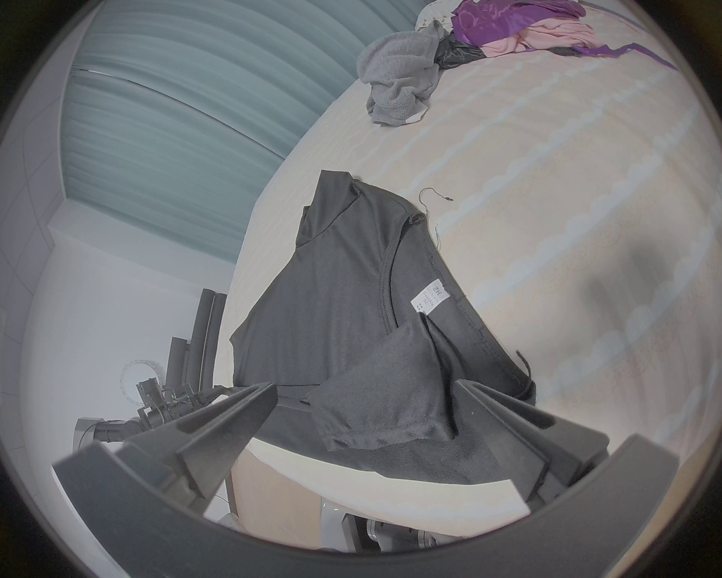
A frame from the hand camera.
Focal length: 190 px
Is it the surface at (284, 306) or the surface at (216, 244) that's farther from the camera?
The surface at (216, 244)
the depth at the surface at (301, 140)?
0.949 m
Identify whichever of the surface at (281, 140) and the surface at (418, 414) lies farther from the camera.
The surface at (281, 140)
